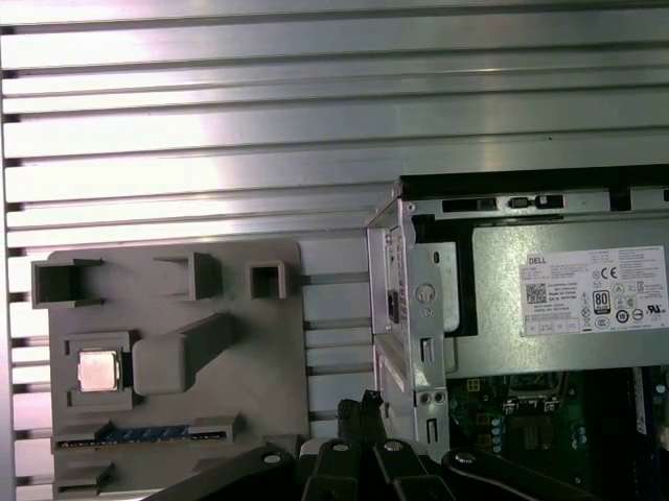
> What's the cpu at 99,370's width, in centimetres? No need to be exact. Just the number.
3
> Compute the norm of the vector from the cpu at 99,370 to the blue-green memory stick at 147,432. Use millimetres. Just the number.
66
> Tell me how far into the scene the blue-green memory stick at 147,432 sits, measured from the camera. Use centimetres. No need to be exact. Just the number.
34
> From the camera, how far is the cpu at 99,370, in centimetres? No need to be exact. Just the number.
34
